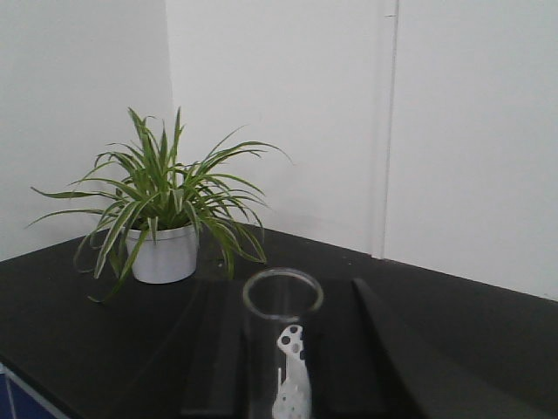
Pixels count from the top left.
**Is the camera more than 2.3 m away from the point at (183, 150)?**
no

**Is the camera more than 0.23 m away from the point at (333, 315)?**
no

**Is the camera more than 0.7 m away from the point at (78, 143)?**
yes

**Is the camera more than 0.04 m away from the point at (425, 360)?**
yes

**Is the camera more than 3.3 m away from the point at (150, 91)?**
no

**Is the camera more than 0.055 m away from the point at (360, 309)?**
yes

